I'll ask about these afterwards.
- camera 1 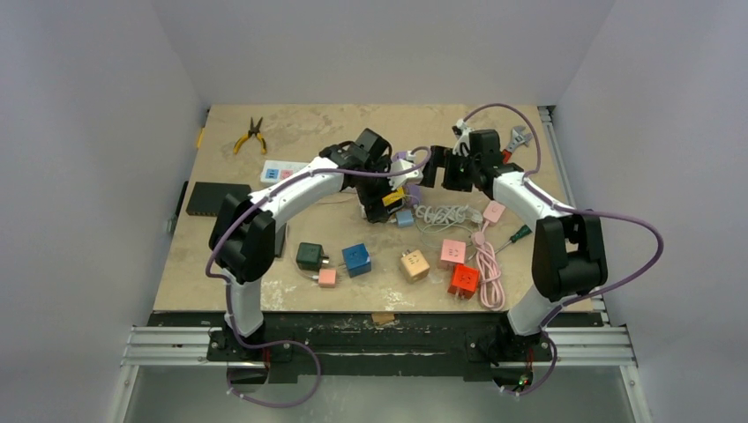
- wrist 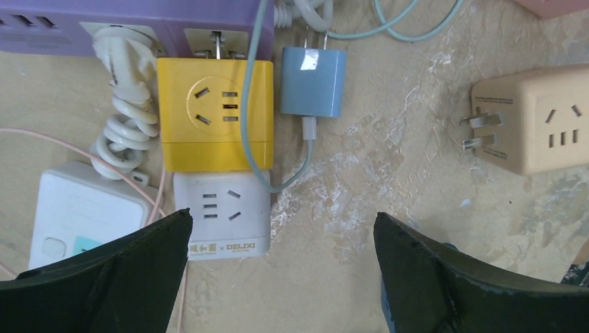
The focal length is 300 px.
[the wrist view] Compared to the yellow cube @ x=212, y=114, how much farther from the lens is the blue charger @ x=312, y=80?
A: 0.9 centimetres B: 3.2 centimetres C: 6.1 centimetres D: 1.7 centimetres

B: 3.2 centimetres

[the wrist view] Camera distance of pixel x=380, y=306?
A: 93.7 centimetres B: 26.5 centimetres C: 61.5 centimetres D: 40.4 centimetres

B: 26.5 centimetres

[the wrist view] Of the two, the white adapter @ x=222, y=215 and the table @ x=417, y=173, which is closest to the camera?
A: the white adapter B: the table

A: the white adapter

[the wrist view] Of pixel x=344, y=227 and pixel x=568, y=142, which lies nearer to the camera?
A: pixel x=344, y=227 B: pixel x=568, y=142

B: pixel x=568, y=142

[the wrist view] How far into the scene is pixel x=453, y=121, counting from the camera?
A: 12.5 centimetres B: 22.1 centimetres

B: 22.1 centimetres

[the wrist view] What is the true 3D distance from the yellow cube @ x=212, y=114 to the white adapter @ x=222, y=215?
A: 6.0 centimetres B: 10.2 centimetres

A: 6.0 centimetres

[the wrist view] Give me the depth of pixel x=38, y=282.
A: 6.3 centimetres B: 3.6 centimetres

A: 6.3 centimetres

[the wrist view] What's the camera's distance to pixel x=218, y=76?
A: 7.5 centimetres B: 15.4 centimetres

B: 15.4 centimetres

